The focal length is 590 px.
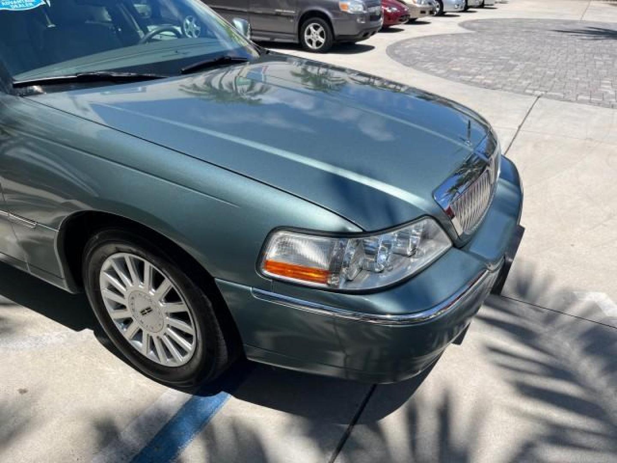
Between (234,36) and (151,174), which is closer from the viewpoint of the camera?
(151,174)

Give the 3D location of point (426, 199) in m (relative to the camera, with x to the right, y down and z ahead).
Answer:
(0.44, -0.12, 2.24)

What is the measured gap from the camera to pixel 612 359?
9.71ft

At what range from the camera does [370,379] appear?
221 centimetres

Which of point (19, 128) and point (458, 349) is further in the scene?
point (458, 349)

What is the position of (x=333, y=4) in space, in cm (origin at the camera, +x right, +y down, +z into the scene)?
(46, -427, 1119)

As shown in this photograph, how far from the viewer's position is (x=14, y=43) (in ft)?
8.98

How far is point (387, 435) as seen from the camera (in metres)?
2.47

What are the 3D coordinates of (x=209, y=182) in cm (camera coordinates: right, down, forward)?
(-35, -17, 212)

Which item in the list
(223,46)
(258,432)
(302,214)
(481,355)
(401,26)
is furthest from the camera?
(401,26)

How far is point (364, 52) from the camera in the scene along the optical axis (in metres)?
11.8

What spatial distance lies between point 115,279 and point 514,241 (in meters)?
1.87

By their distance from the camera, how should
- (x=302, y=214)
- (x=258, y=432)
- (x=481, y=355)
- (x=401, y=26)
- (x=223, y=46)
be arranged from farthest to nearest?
(x=401, y=26)
(x=223, y=46)
(x=481, y=355)
(x=258, y=432)
(x=302, y=214)

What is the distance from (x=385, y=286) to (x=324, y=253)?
0.25 m

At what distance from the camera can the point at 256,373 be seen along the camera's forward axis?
2809mm

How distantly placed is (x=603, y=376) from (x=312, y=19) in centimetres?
992

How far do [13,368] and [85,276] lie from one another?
60cm

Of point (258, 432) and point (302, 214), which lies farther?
point (258, 432)

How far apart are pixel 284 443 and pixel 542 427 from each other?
1100mm

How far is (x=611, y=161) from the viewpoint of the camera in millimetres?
5688

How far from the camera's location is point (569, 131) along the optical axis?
6.53 meters

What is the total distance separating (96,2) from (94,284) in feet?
5.11

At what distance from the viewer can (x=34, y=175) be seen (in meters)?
2.47
